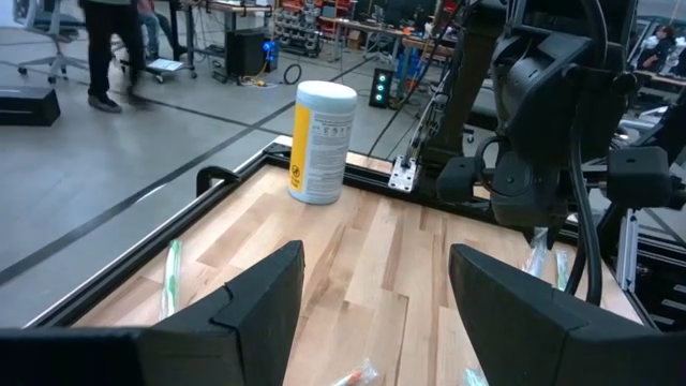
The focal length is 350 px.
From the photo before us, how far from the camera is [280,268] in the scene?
0.085 meters

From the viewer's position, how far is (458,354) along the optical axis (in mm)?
430

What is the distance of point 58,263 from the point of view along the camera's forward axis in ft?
5.054

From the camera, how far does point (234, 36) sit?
4229 mm

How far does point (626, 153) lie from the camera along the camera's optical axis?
0.295 meters

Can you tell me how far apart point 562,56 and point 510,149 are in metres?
0.099

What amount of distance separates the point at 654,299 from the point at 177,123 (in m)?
3.305

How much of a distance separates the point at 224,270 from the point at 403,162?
516mm

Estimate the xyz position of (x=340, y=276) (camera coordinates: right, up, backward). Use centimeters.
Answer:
(-0.8, -11.8, -51.7)

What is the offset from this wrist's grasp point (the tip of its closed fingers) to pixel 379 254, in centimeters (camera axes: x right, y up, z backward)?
(4.6, -7.7, -46.6)

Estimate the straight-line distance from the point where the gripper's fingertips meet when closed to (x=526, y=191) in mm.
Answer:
209

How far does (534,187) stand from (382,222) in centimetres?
40.4

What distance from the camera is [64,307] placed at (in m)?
0.385

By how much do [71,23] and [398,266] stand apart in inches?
183.72

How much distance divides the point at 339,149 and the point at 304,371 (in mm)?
378

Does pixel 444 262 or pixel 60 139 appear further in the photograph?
pixel 60 139

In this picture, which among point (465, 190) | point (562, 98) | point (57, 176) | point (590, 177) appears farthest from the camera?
point (57, 176)

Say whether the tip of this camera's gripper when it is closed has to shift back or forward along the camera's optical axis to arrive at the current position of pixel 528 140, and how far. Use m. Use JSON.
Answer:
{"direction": "forward", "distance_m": 0.117}

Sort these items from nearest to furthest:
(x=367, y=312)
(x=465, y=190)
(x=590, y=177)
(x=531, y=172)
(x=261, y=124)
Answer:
1. (x=531, y=172)
2. (x=590, y=177)
3. (x=465, y=190)
4. (x=367, y=312)
5. (x=261, y=124)

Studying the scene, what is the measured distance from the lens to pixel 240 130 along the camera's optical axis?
125.56 inches

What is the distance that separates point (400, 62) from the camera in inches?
179.44

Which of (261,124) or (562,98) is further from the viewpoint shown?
(261,124)

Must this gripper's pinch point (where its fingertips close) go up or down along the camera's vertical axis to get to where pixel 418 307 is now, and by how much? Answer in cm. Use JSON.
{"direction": "down", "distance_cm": 13.7}

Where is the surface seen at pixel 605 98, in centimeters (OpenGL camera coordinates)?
(15.3, 5.8, -20.2)

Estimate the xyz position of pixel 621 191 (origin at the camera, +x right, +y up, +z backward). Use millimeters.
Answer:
(223, 4, -278)

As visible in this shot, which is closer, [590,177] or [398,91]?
[590,177]

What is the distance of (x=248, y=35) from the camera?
4.278 meters
